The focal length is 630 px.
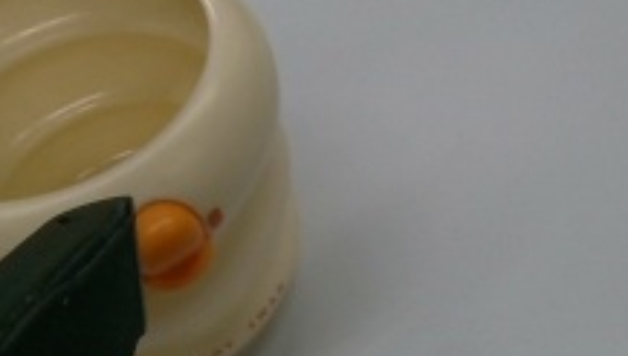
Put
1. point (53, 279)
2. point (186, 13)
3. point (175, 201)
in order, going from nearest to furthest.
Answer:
1. point (53, 279)
2. point (175, 201)
3. point (186, 13)

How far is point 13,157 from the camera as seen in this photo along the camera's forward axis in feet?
0.608

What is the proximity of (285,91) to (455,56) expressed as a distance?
7.6 centimetres

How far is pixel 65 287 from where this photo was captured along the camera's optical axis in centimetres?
7.3

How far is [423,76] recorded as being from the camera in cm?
26.7

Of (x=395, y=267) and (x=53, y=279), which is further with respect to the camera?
(x=395, y=267)

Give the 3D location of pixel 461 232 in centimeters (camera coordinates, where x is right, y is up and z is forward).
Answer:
(5.3, -2.0, 22.4)

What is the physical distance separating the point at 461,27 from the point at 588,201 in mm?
100

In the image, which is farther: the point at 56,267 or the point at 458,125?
the point at 458,125

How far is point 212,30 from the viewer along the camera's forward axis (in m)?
0.146

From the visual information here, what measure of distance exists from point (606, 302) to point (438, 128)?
9.0cm

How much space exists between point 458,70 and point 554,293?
10.5 centimetres

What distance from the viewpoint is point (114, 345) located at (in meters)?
0.084

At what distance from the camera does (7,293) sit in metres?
0.068

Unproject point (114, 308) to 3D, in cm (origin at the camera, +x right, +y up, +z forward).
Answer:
(-2.6, -1.7, 8.4)

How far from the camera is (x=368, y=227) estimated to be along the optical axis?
0.228 meters

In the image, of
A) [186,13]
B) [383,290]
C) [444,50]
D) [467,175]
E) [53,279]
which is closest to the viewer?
[53,279]

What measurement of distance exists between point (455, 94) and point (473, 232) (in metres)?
0.066

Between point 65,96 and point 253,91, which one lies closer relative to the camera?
point 253,91

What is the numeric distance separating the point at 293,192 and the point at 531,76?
11.4 cm

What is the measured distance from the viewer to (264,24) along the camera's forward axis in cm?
29.0

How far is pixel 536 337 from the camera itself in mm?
202

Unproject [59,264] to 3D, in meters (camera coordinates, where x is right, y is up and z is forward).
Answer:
(-0.030, -0.010, 0.075)
